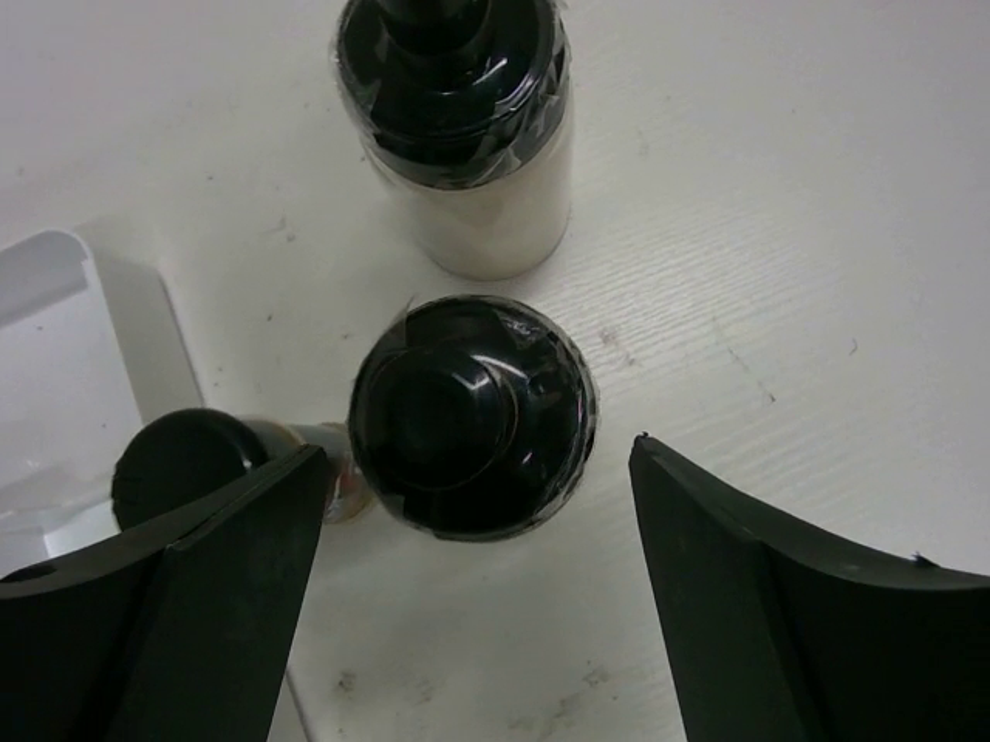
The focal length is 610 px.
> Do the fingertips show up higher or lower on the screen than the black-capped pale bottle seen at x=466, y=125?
lower
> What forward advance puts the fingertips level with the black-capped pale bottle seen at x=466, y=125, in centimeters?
5.9 cm
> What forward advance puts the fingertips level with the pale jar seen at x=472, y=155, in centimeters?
5.9 cm
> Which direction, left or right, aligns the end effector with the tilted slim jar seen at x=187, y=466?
left
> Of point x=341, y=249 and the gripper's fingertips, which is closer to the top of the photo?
point x=341, y=249
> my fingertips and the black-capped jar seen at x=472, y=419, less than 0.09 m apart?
yes
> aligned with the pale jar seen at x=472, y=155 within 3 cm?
no
